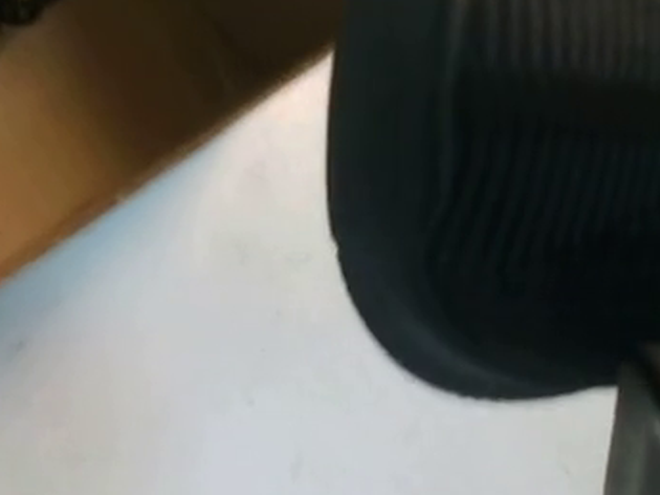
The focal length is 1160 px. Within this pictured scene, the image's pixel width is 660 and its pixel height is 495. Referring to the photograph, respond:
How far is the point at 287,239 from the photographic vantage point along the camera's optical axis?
1.499 feet

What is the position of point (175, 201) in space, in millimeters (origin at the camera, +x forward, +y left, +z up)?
(427, 57, 17)

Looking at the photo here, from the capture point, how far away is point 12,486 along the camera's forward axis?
0.36m

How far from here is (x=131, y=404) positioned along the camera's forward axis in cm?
39.0

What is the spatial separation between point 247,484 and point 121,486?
1.96 inches

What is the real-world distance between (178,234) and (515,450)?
0.584ft

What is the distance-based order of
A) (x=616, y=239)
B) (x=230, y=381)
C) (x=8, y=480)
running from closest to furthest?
1. (x=616, y=239)
2. (x=8, y=480)
3. (x=230, y=381)

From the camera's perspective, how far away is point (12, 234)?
38.0 centimetres

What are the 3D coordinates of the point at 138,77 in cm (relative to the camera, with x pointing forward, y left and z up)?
(43.3, 7.2, 6.4)

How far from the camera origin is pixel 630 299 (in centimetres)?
14.2

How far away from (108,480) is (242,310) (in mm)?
85

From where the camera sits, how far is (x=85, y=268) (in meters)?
0.40

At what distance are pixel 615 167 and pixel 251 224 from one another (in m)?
0.31

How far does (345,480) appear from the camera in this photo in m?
0.44

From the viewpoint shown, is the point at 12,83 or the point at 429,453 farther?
the point at 429,453

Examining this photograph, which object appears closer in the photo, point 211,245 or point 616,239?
point 616,239

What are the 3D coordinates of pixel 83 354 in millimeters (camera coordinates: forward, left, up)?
(384, 82, -36)

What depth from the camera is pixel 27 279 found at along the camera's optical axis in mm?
380

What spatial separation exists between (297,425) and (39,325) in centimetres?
10.7

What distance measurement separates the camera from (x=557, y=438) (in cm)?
51.8

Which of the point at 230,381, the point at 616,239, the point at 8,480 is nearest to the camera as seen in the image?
the point at 616,239

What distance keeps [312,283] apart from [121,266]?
0.09 metres

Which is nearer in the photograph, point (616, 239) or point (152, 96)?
point (616, 239)
